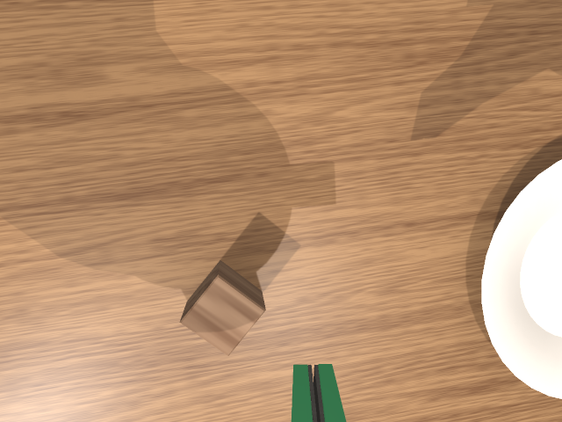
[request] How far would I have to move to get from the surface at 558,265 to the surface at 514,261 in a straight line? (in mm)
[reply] 34 millimeters.
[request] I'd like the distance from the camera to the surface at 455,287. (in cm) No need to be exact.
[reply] 22 centimeters.
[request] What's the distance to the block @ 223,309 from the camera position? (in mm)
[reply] 180 millimeters.
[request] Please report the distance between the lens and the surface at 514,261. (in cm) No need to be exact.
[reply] 22 centimeters.
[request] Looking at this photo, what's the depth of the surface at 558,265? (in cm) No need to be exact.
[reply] 23 centimeters.
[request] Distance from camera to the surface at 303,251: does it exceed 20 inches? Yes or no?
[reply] No.
